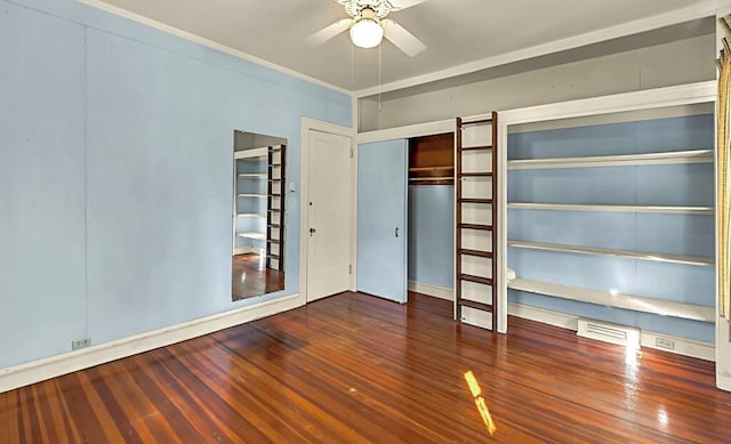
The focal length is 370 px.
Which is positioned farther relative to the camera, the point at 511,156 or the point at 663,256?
the point at 511,156

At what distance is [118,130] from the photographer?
3.00 meters

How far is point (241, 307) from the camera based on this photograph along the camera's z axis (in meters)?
3.94

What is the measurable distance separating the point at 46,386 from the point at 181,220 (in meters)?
1.54

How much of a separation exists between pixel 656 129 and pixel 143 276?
15.6 feet

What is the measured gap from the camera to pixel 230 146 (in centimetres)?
378

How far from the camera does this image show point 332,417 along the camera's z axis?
90.4 inches

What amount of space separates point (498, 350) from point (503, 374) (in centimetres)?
48

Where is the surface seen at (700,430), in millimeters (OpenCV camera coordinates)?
(1994, 1243, 2188)

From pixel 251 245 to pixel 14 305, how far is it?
1.91 meters

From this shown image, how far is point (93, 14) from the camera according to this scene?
285 centimetres

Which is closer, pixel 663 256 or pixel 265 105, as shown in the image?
pixel 663 256

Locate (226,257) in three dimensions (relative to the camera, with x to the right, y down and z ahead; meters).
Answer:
(-1.43, 0.36, 3.79)

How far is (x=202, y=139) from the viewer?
11.7ft

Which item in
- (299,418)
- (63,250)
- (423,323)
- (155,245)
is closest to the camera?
(299,418)

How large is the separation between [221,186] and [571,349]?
12.1ft

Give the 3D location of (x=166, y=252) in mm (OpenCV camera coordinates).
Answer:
(-1798, 278, 3318)

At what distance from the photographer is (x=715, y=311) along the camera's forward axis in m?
2.90

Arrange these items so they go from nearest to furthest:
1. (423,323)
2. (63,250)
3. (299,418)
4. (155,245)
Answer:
(299,418)
(63,250)
(155,245)
(423,323)

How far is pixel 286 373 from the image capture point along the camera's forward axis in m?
2.84

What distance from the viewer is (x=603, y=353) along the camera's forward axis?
3.28 metres

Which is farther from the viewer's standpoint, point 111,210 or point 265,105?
point 265,105

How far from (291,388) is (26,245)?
2129mm
